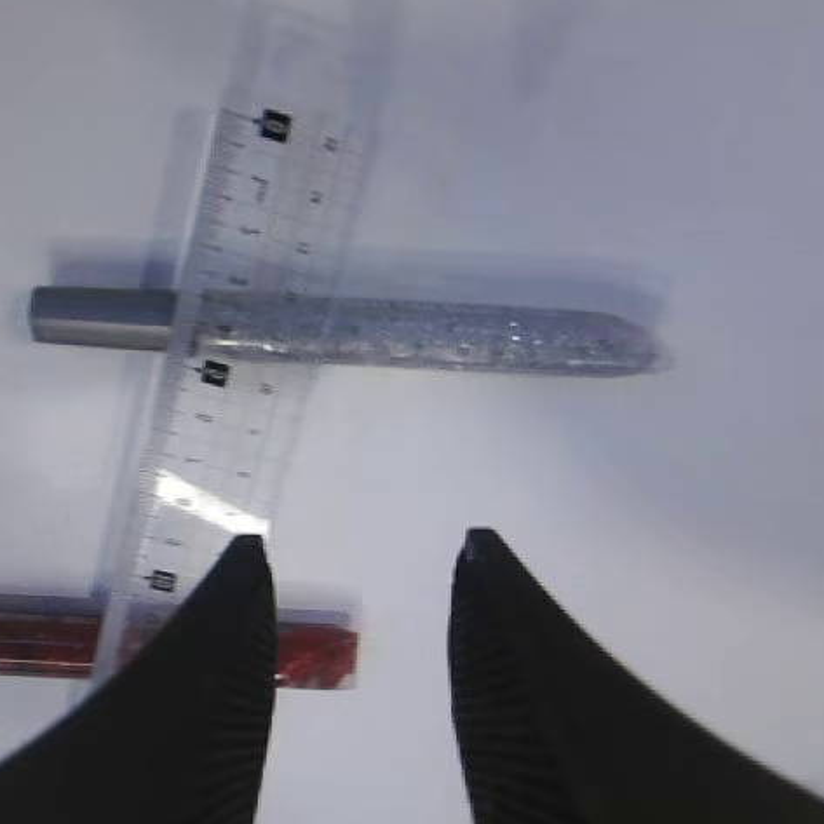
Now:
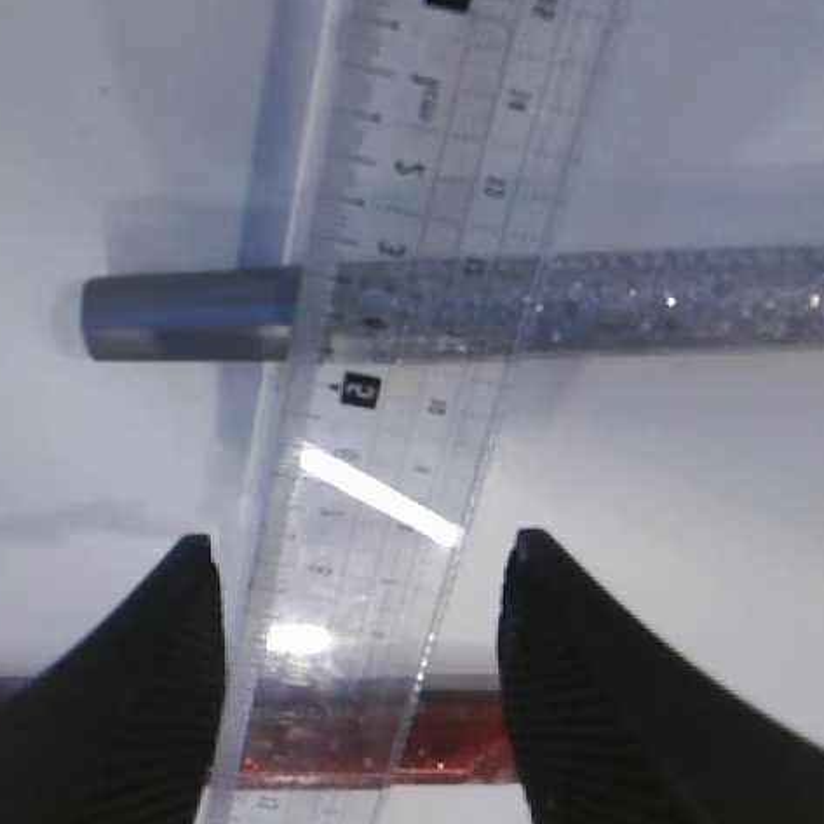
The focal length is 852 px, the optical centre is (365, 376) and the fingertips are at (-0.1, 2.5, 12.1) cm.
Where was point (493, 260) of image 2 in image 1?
[303, 294]
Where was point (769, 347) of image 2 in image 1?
[479, 368]
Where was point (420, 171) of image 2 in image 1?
[257, 234]
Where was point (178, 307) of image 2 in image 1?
[96, 306]
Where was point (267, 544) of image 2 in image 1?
[146, 480]
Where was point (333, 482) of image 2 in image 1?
[194, 437]
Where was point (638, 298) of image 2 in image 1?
[397, 328]
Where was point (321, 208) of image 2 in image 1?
[194, 251]
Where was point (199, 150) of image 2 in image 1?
[118, 207]
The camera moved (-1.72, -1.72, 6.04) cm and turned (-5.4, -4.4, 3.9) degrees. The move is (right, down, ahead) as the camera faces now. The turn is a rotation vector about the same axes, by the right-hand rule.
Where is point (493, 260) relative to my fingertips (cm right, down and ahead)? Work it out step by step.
Same point in image 1: (303, 294)
Lens distortion: small
With the camera's turn undone = (303, 294) rotated by (5.4, 4.4, -3.9) degrees = (360, 215)
Disparity in x = 360 - 493 = -133 px
Pixels from centre = 360 - 365 = -5 px
Depth = (focal length × move right - pixels from centre × move ahead) / disparity = (852 × (-1.72) - (-5) × 6.04) / (-133) = (-1465.44 - (-30.2)) / (-133) = -1435.24 / (-133) = 10.8 cm
Right of the camera = (x - centre x) × depth / focal length = (493 - 365) × 10.8 / 852 = 1.6 cm
Down from the camera = (y - centre y) × depth / focal length = (260 - 376) × 10.8 / 852 = -1.5 cm
Offset = (right, down, depth) - fingertips = (1.6, -1.5, 10.8) - (-0.1, 2.5, 12.1) = (1.7, -4.0, -1.3) cm
If I closed now, would that point be between the fingertips? no
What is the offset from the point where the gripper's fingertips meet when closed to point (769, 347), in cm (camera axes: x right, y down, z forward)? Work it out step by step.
Same point in image 1: (479, 368)
Lens distortion: small
With the camera's turn undone = (479, 368) rotated by (5.4, 4.4, -3.9) degrees = (544, 277)
Disparity in x = 544 - 769 = -225 px
Pixels from centre = 544 - 365 = 179 px
Depth = (focal length × move right - pixels from centre × move ahead) / disparity = (852 × (-1.72) - 179 × 6.04) / (-225) = (-1465.44 - 1081.16) / (-225) = -2546.6 / (-225) = 11.3 cm
Right of the camera = (x - centre x) × depth / focal length = (769 - 365) × 11.3 / 852 = 5.4 cm
Down from the camera = (y - centre y) × depth / focal length = (347 - 376) × 11.3 / 852 = -0.4 cm
Offset = (right, down, depth) - fingertips = (5.4, -0.4, 11.3) - (-0.1, 2.5, 12.1) = (5.5, -2.9, -0.8) cm
If I closed now, would that point be between the fingertips? no
